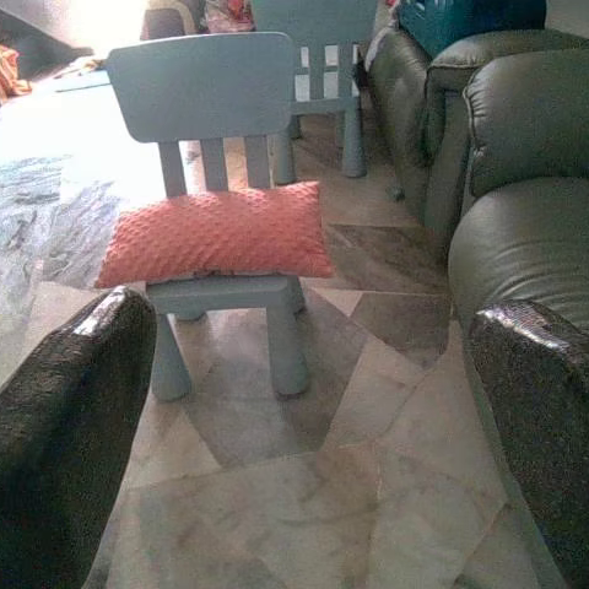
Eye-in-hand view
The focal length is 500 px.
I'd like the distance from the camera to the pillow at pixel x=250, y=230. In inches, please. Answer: 35.4 inches.
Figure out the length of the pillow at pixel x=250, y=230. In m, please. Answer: 0.398 meters.
